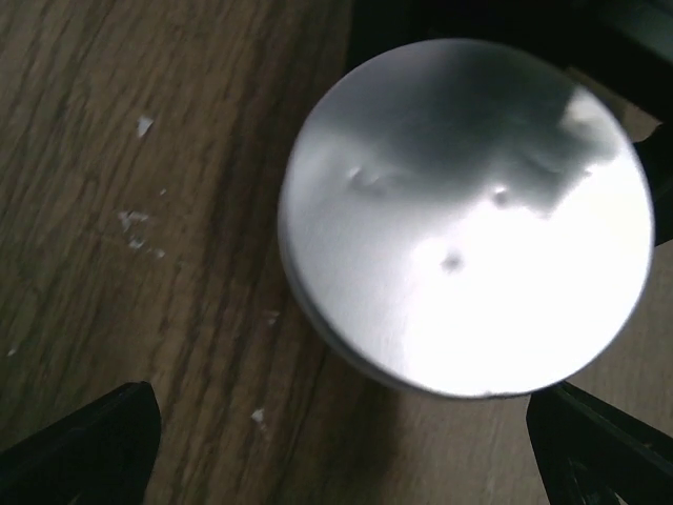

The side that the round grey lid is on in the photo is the right.
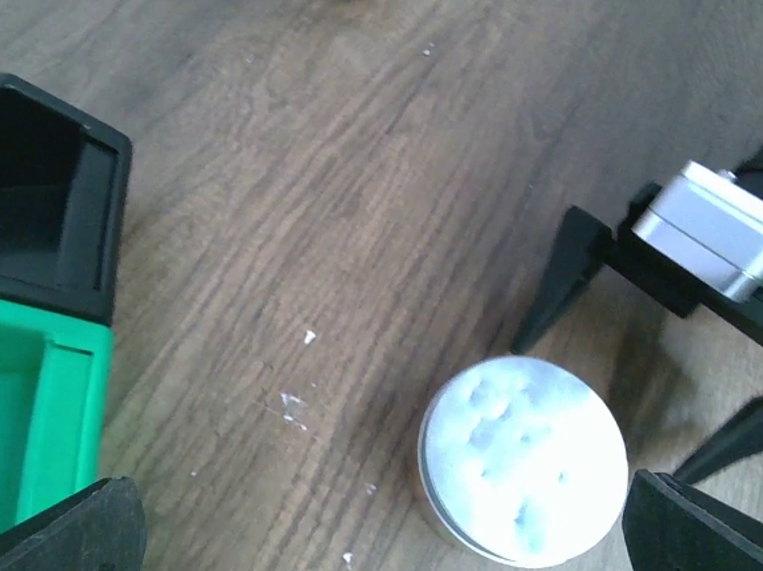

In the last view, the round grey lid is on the right.
